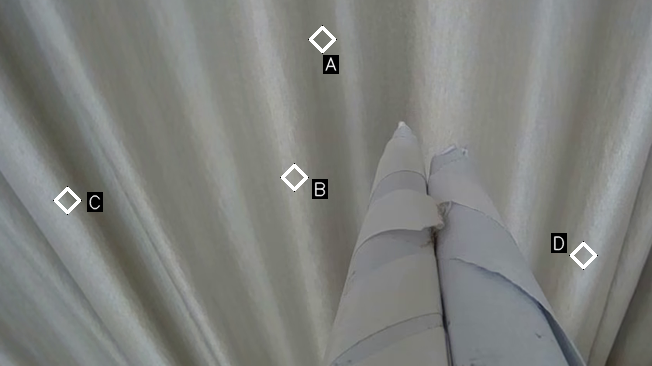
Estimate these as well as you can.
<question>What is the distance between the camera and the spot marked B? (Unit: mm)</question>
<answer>557 mm</answer>
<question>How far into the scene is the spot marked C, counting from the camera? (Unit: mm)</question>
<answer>642 mm</answer>
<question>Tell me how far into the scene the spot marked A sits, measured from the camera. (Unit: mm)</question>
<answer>544 mm</answer>
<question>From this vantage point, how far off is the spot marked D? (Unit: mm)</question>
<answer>555 mm</answer>
